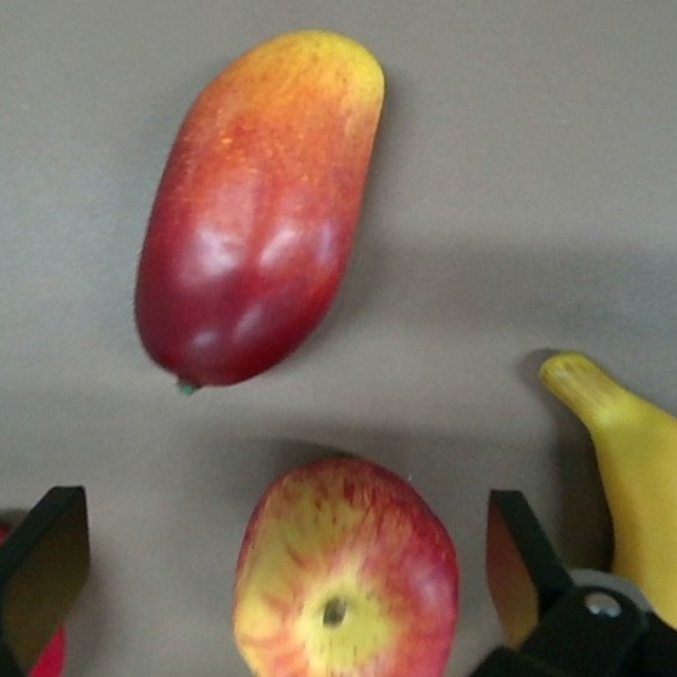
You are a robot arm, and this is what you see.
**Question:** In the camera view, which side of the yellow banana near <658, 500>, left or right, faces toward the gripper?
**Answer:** left

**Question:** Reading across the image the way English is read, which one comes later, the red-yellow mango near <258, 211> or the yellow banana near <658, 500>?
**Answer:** the yellow banana

